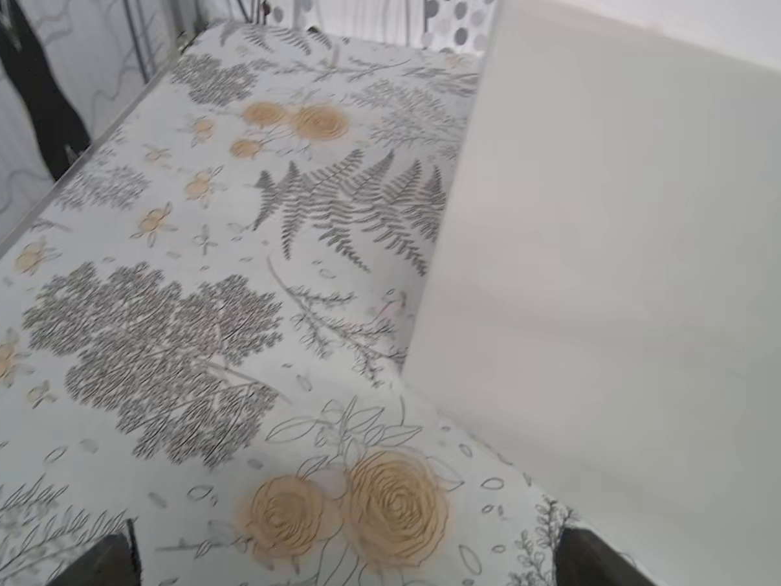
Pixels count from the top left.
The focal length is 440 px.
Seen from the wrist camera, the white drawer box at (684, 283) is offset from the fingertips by 7.1 centimeters to the right.
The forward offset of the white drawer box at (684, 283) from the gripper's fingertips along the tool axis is 2.0 centimeters.
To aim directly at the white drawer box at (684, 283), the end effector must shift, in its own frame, up.
